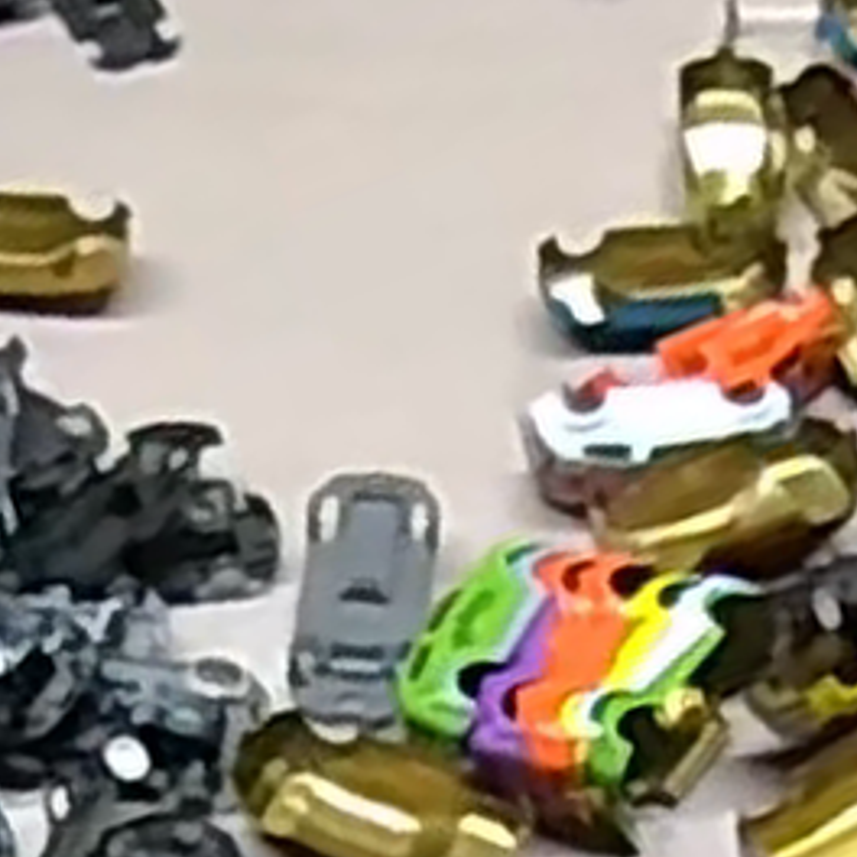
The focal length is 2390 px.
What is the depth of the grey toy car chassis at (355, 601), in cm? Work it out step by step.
Opposite edges: (382, 472), (347, 731)
True size ≈ 6.1 cm
Size in pixels = sqrt((382 - 347)^2 + (731 - 472)^2) = 261 px
Distance = focal length * true size / size in pixels = 2390 * 6.1 / 261 = 55.9 cm
